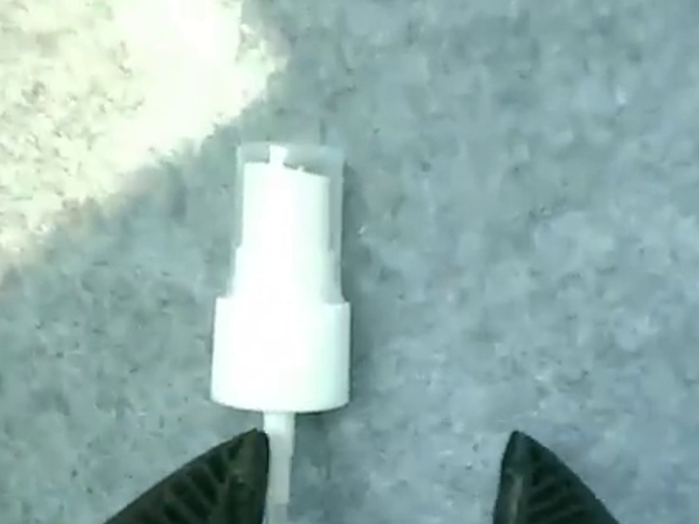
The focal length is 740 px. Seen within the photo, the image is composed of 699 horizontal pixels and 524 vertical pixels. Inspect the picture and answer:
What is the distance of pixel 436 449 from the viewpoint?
5.17 inches

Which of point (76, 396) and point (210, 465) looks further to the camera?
point (76, 396)

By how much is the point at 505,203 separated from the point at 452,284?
0.63 inches

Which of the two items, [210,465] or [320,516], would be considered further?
[320,516]

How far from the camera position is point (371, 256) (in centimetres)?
12.8

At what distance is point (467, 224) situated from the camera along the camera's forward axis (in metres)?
0.126

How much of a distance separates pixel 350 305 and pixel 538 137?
42mm

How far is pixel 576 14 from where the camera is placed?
4.76 inches

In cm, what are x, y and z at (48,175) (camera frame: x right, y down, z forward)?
(-5.3, -1.5, 13.3)

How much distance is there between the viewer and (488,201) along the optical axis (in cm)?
12.5

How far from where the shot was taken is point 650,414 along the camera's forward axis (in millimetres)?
127

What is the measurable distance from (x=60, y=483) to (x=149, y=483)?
0.059 feet

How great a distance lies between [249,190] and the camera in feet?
0.405

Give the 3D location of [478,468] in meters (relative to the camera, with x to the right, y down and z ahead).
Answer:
(0.023, 0.037, 0.131)

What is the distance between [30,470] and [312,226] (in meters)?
0.074

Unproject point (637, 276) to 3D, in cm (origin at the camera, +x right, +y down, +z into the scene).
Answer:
(4.7, 0.2, 12.4)

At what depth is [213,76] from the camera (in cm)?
12.8

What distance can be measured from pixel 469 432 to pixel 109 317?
0.224 feet

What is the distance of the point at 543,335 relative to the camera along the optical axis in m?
0.127

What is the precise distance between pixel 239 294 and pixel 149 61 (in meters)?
0.043
